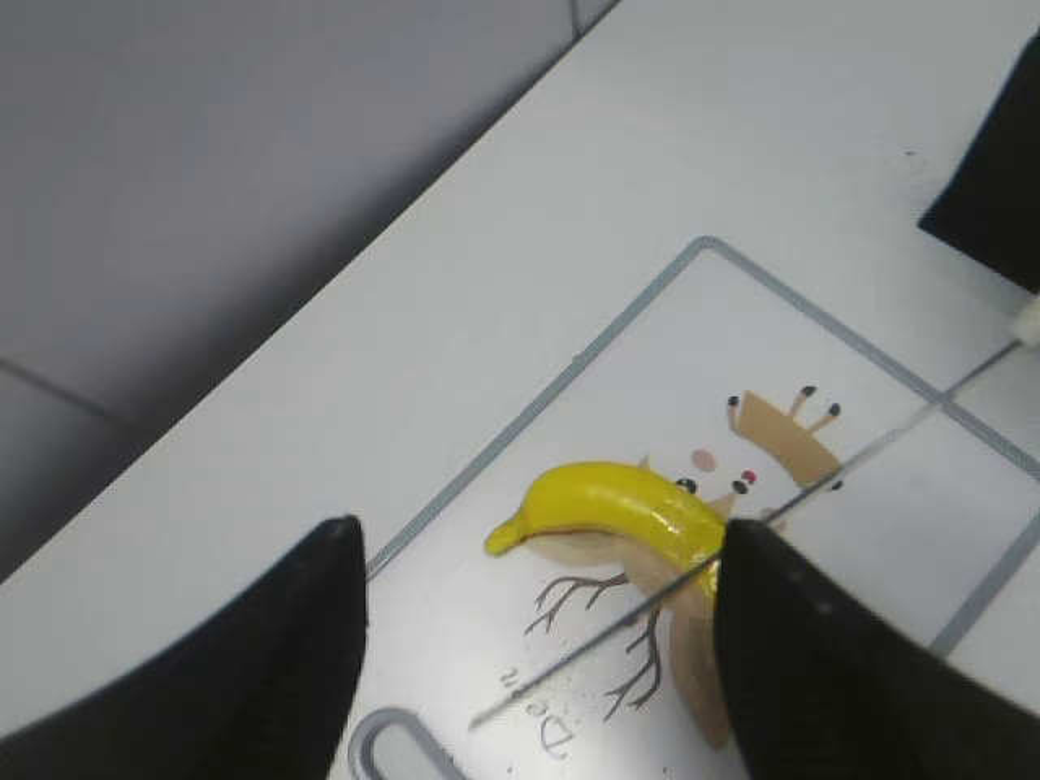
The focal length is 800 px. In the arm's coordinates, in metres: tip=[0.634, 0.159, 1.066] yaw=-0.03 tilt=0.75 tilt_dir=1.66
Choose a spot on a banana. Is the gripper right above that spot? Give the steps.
Banana: pixel (623, 499)
Where the gripper would land: (596, 660)
Error right in the image ≈ 0.015 m
Error up in the image ≈ 0.069 m
Image right, in the arm's axes = (cos(yaw), sin(yaw)) = (cos(-0.03), sin(-0.03)) = (1.000, -0.030)
Image up, in the arm's axes = (-sin(yaw), cos(yaw)) = (0.030, 1.000)
Move = error right × image right + error up × image up = 0.015 × (1.000, -0.030) + 0.069 × (0.030, 1.000) = (0.017, 0.069) m
Goal = tip + move = (0.634, 0.159) + (0.017, 0.069) = (0.651, 0.228) m
Length of the move = √(0.017² + 0.069²) = 0.071 m
Lined up (within 0.02 m)? 0.071 ≥ 0.02, so no
